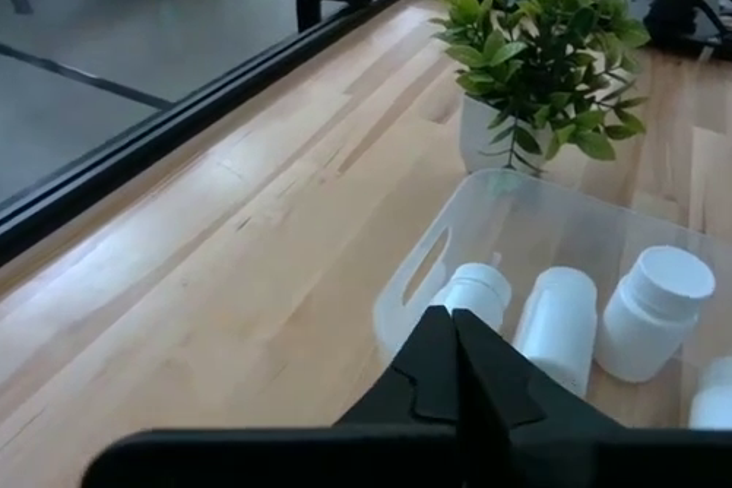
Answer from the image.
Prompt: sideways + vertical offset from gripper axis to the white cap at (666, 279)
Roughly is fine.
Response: 11 centimetres to the right and 4 centimetres down

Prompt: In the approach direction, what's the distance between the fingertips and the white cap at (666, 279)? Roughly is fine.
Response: 11 centimetres

